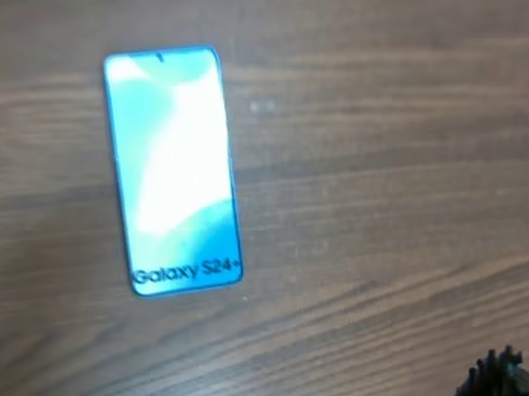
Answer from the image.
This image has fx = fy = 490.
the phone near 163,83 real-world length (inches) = 6.3
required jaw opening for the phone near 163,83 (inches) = 2.9
